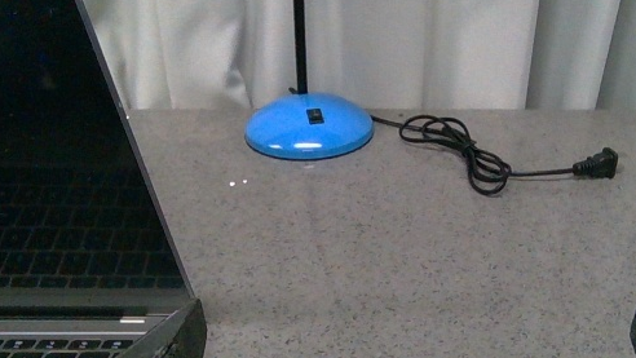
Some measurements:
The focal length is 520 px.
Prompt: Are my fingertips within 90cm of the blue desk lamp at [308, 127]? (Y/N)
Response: Y.

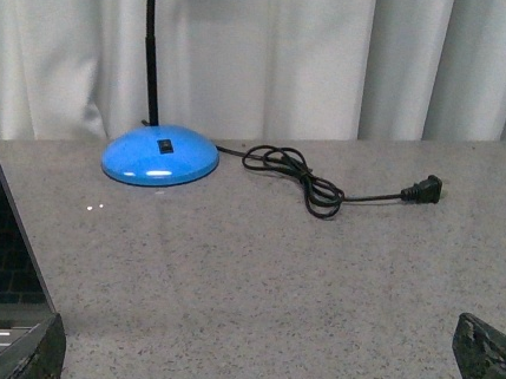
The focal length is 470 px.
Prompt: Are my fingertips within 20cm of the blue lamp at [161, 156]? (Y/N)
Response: N.

